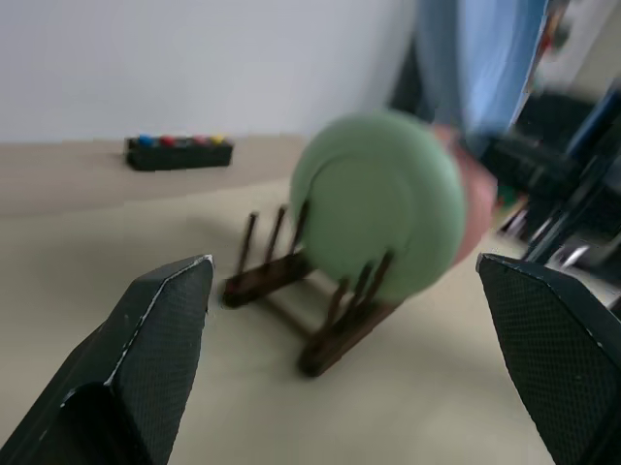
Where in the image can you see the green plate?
[388, 218]

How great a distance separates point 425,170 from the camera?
0.850 ft

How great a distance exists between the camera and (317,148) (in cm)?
30.7

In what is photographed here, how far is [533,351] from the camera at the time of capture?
7.8 centimetres

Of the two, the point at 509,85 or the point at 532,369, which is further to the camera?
the point at 509,85

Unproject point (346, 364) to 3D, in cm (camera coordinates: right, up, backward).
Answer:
(3.2, -10.7, -32.2)

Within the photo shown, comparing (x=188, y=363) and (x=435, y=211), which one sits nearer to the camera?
(x=188, y=363)

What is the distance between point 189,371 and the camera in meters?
0.08

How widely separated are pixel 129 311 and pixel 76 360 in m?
0.01

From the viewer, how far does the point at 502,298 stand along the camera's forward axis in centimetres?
9.1

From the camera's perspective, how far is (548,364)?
0.241 feet

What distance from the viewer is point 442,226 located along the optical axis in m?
0.26

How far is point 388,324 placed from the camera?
1.265ft

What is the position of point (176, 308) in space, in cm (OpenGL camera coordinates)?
(-2.7, -1.4, -7.7)

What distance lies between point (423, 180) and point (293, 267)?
0.18 metres

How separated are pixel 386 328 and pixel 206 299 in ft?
1.01

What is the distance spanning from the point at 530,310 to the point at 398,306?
1.097ft

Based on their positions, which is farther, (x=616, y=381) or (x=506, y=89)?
(x=506, y=89)
